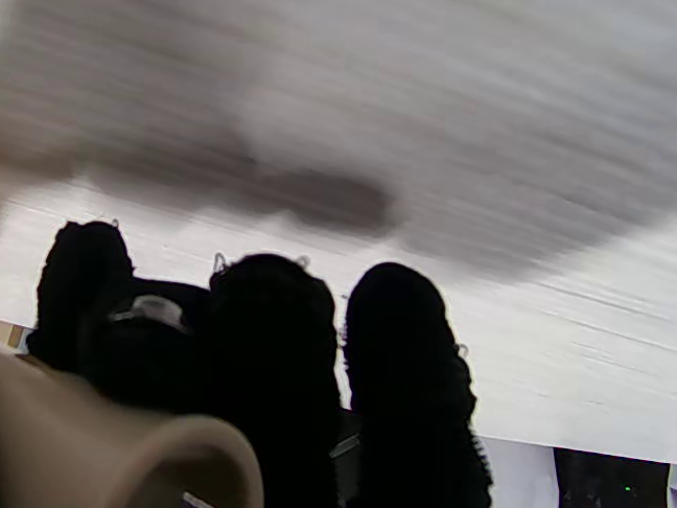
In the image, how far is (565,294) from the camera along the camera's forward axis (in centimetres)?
14.0

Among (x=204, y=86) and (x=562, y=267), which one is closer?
(x=204, y=86)

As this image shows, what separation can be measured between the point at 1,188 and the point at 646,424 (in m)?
0.304

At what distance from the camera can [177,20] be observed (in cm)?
6.3

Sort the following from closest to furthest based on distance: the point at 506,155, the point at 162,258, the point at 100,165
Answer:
the point at 506,155 → the point at 100,165 → the point at 162,258

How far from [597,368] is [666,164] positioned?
0.455 ft

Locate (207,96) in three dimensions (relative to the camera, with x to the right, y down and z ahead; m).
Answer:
(-0.019, -0.022, 0.079)

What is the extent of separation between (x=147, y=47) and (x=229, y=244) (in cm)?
7.9

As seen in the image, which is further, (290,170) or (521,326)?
(521,326)

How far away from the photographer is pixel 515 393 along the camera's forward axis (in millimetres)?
290

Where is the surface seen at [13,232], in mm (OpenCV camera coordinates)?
(-110, -7, 174)

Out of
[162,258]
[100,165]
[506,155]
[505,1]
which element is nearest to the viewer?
[505,1]

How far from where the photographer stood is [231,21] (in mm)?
63

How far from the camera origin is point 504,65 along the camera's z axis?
0.067 meters

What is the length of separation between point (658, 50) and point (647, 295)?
8.1cm

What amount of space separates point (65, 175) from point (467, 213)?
0.082 m

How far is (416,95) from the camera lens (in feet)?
0.241

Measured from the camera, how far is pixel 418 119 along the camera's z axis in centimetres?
7.9

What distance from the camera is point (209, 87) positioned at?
76mm

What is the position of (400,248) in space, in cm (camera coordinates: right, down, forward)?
(1.2, -0.1, 12.9)

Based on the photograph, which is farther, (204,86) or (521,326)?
(521,326)

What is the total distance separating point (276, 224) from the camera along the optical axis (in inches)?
4.94
